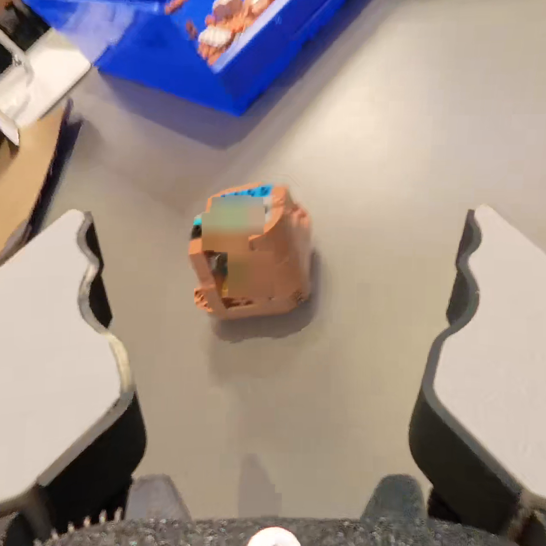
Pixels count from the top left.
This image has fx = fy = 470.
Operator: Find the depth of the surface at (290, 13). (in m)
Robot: That's 0.332 m.
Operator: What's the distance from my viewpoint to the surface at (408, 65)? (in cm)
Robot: The camera is 31.5 cm from the surface at (408, 65).
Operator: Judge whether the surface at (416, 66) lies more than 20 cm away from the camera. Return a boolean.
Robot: True
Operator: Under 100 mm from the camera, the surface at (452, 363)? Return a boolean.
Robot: True
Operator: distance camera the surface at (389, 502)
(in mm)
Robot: About 60 mm.
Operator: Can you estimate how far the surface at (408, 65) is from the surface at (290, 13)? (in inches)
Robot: I'd say 3.7 in.
